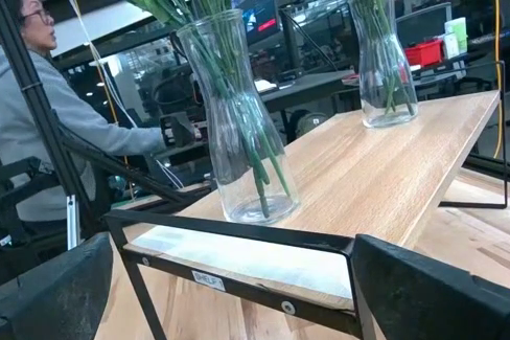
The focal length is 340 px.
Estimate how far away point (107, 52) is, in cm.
371.3
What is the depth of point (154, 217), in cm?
23.0
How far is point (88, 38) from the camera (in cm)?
360.9
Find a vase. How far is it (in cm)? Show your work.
Location: (250, 166)
Edges: (209, 128), (266, 111)
Apparent size = √((266 − 209)² + (128 − 111)²) = 59 px
Actual size ≈ 4.3 cm
Distance = focal length × actual size ÷ apparent size = 340 × 4.3 ÷ 59 = 24.8 cm
